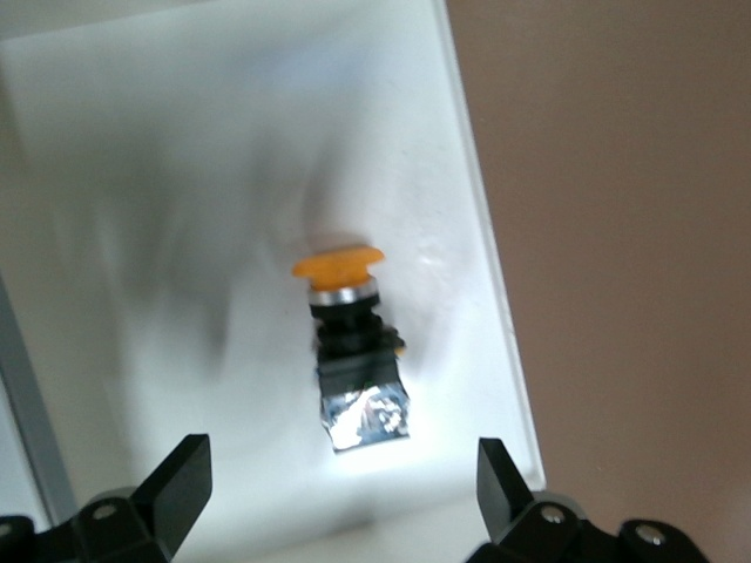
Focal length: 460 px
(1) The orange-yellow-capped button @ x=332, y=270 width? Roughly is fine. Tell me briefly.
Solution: My estimate is 16 mm.
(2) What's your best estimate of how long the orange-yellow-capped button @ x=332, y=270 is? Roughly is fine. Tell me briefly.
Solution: Roughly 33 mm.
